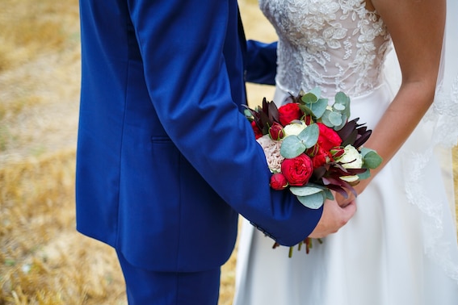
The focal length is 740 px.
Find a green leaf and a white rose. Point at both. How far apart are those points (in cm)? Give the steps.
Green leaf: pixel (304, 190), depth ~ 145.2 cm
White rose: pixel (350, 161), depth ~ 148.0 cm
Gap in the image plane ~ 11.1 cm
Depth gap = 148.0 - 145.2 = 2.8 cm
Straight-line distance = sqrt(gap in the image plane**2 + depth gap**2) = sqrt(11.1**2 + 2.8**2) = 11.4 cm
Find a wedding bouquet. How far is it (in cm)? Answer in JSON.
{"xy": [313, 147], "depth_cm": 147.8}
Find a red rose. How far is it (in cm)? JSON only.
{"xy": [297, 169], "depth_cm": 143.8}
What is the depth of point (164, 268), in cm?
156.4
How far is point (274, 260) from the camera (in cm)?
194.8
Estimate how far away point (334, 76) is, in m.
1.741
